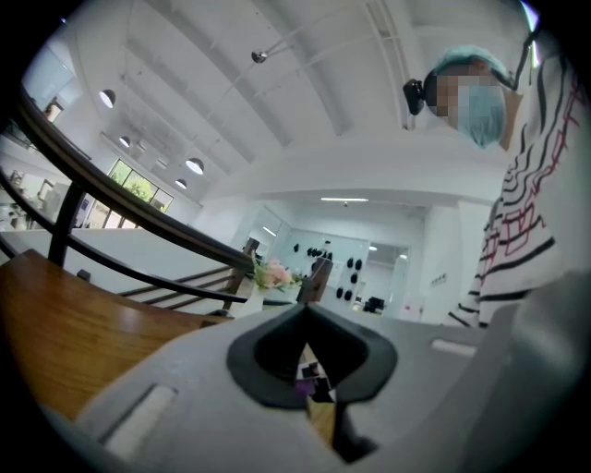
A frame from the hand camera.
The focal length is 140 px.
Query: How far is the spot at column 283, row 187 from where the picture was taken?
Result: 102.8 in.
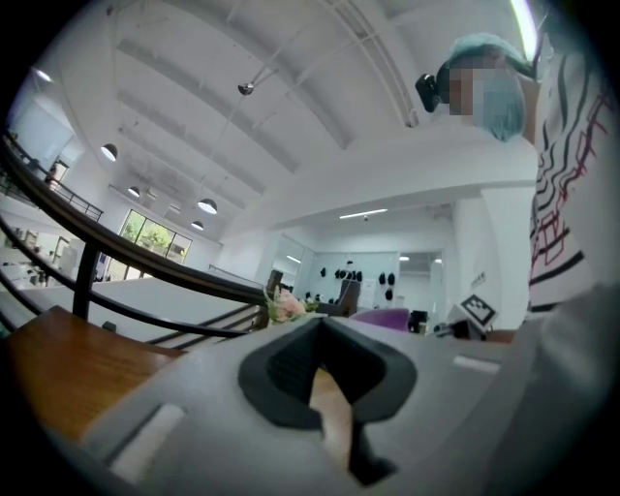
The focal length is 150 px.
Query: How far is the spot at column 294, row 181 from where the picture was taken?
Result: 137.1 in.
